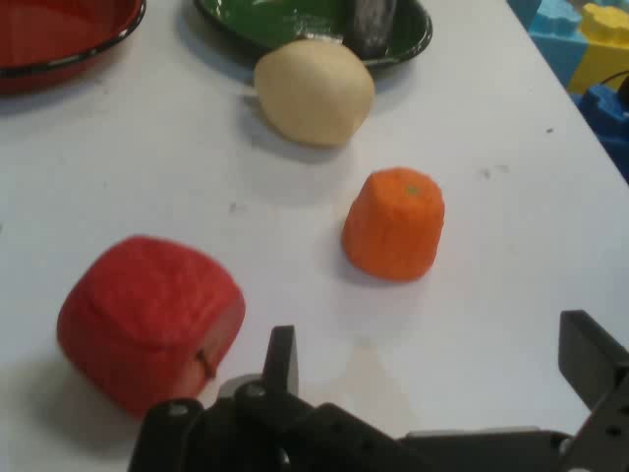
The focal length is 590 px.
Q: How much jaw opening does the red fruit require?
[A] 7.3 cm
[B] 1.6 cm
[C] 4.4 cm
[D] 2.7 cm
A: [A]
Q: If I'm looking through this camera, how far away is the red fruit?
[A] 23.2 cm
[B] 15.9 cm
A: [A]
